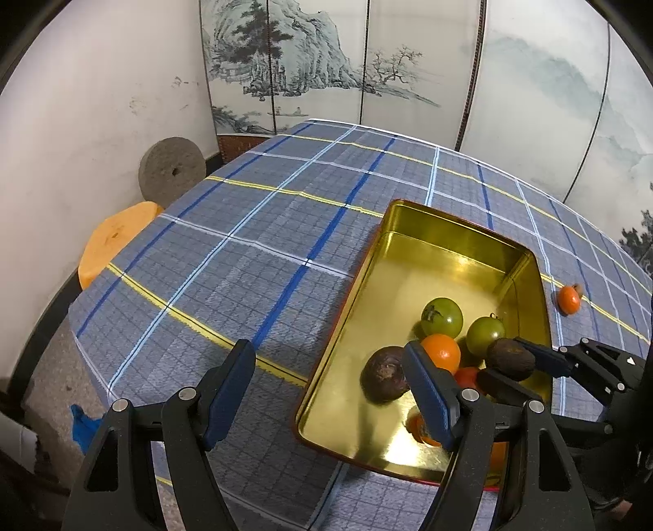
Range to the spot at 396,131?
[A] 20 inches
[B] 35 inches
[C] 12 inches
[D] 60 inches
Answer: B
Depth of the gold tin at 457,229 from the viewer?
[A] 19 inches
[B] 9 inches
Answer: B
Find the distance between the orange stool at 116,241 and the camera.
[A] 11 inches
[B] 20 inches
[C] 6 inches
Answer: B
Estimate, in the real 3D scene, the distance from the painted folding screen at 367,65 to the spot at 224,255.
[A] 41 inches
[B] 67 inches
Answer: A
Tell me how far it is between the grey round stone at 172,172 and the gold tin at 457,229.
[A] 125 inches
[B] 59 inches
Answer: B
